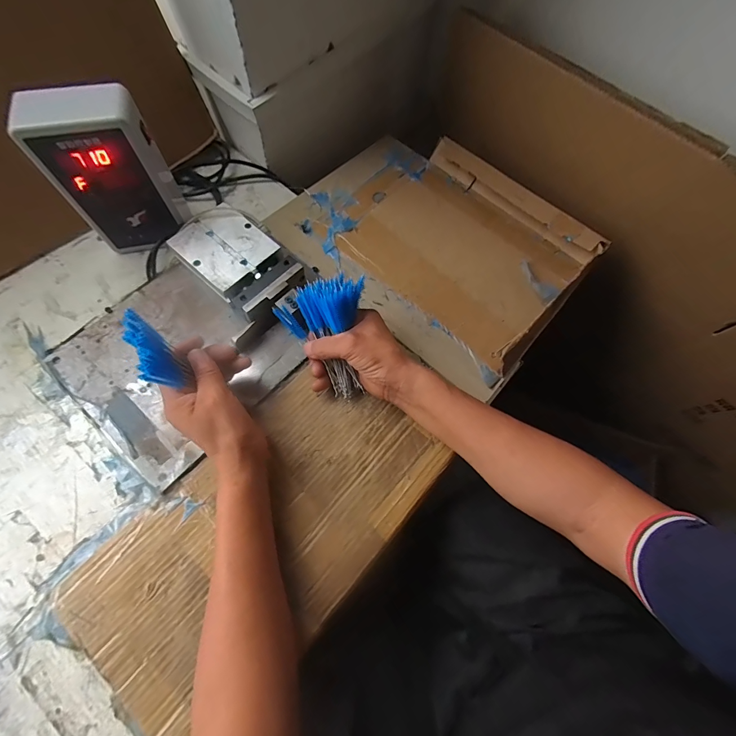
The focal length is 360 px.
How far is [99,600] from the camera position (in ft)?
1.16

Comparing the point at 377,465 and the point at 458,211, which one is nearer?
the point at 377,465

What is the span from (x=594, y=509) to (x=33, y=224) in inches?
29.95

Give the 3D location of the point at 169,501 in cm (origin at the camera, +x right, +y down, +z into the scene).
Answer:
(-21.3, 14.3, 38.8)

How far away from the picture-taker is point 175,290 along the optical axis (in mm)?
483

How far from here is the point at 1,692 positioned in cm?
32.7

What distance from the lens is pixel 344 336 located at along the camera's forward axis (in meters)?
0.38

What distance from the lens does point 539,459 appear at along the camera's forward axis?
360mm

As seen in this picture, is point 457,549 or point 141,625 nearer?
point 141,625

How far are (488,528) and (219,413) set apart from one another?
1.205ft

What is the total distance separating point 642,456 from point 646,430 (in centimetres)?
9.6

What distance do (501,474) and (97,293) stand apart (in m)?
0.56

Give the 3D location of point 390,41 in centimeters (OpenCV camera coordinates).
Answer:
(4.2, -60.6, 67.0)

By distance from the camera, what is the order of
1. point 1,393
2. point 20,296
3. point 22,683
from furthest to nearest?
point 20,296
point 1,393
point 22,683

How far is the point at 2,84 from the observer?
41.1 cm

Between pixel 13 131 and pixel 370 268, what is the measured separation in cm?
39.2

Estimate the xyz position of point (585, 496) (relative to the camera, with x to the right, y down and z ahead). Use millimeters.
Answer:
(207, 123, 344)

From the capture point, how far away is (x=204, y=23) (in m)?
0.45

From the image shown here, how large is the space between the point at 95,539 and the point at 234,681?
21.9 centimetres

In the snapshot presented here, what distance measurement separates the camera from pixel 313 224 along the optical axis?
1.778 feet

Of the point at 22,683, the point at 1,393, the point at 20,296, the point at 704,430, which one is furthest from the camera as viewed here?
the point at 704,430

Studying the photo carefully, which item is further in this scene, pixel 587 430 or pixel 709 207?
pixel 587 430

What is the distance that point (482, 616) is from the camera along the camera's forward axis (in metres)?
0.43
